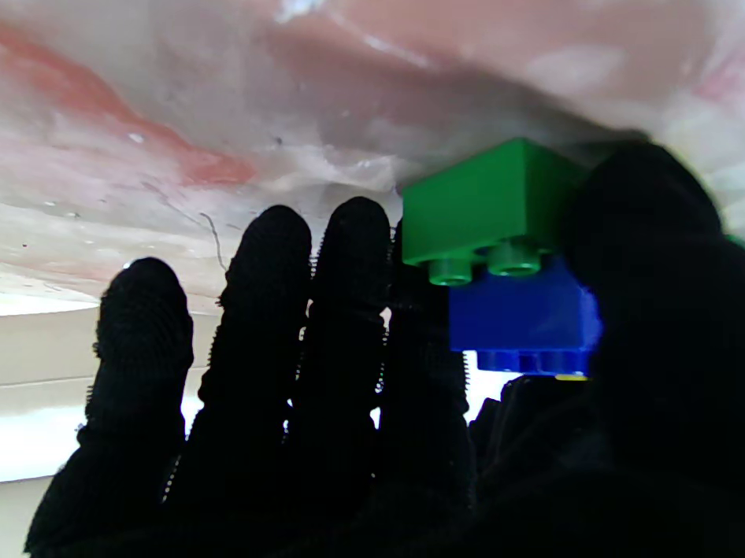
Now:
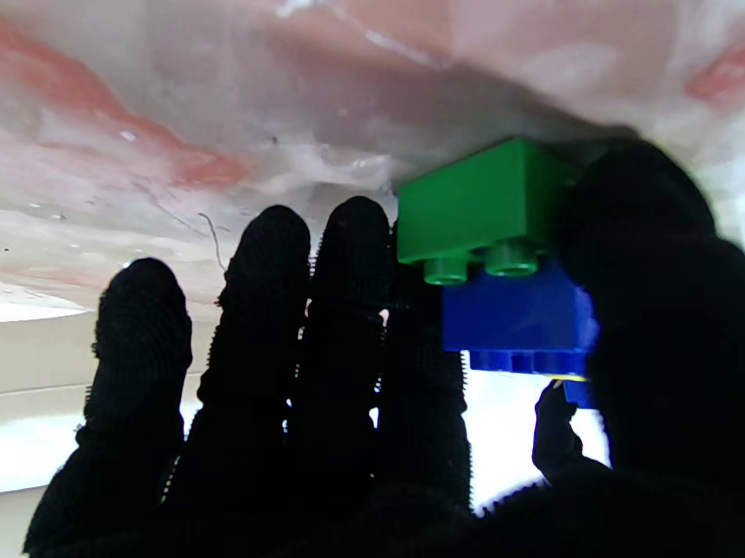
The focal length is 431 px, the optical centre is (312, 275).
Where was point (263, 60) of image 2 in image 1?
[265, 64]
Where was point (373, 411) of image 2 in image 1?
[375, 411]
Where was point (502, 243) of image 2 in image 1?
[505, 243]
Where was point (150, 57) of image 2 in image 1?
[155, 62]
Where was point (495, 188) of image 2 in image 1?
[500, 190]
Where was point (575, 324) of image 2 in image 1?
[580, 323]
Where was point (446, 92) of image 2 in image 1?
[449, 94]
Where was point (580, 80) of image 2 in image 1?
[585, 82]
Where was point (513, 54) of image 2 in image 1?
[515, 57]
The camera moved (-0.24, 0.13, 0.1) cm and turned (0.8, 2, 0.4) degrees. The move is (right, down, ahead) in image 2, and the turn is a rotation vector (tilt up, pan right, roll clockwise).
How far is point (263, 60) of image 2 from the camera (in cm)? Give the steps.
Match in image 1: (265, 64)
Lens distortion: small
With the camera's turn undone = (265, 64) rotated by (-0.8, -2, -0.4) degrees = (249, 71)
Shift in x = 249 - 263 = -14 px
Pixels from centre = 249 - 312 = -63 px
Depth = (focal length * move right - pixels from centre * move ahead) / shift = (431 * (-0.24) - (-63) * 0.1) / (-14) = (-103.44 - (-6.3)) / (-14) = -97.14 / (-14) = 6.9 cm
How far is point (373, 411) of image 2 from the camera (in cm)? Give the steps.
Match in image 1: (375, 411)
Lens distortion: small
With the camera's turn undone = (375, 411) rotated by (-0.8, -2, -0.4) degrees = (361, 417)
Shift in x = 361 - 373 = -12 px
Pixels from centre = 361 - 312 = 49 px
Depth = (focal length * move right - pixels from centre * move ahead) / shift = (431 * (-0.24) - 49 * 0.1) / (-12) = (-103.44 - 4.9) / (-12) = -108.34 / (-12) = 9.0 cm
